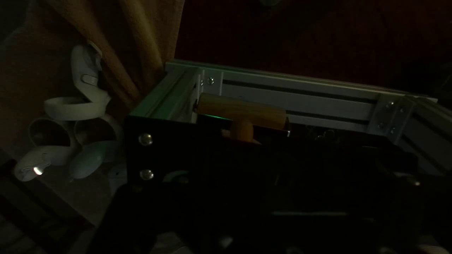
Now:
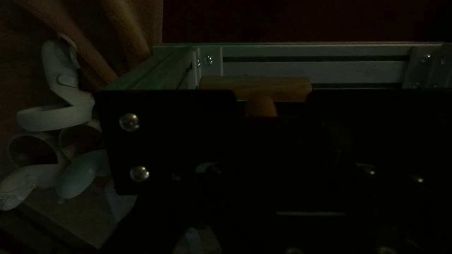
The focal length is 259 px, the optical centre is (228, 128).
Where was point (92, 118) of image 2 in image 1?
[105, 113]
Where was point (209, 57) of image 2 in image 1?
[212, 78]
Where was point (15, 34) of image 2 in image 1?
[50, 35]
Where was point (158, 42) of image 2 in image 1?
[171, 57]
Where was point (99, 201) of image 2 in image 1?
[99, 183]
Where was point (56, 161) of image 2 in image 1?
[69, 144]
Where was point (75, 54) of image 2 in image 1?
[100, 59]
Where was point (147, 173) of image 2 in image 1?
[152, 174]
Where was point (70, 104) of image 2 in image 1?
[89, 100]
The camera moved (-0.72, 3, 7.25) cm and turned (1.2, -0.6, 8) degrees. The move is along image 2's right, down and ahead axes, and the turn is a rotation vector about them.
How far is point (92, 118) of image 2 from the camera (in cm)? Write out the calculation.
Match in image 1: (105, 113)
Lens distortion: small
Corrected for the turn = (105, 113) rotated by (-1.2, 0.6, -8) degrees = (108, 135)
Shift in y = 135 - 118 = 17 px
Pixels from centre = 135 - 128 = 7 px
Depth = (focal length · move down - pixels from centre · move ahead) / shift = (259 · 3 - 7 · 7.25) / 17 = (777 - 50.75) / 17 = 726.25 / 17 = 42.7 cm
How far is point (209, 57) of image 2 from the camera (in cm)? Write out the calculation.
Match in image 1: (212, 78)
Lens distortion: small
Corrected for the turn = (212, 78) rotated by (-1.2, 0.6, -8) degrees = (208, 86)
Shift in y = 86 - 57 = 29 px
Pixels from centre = 86 - 128 = -42 px
Depth = (focal length · move down - pixels from centre · move ahead) / shift = (259 · 3 - (-42) · 7.25) / 29 = (777 - (-304.5)) / 29 = 1081.5 / 29 = 37.3 cm
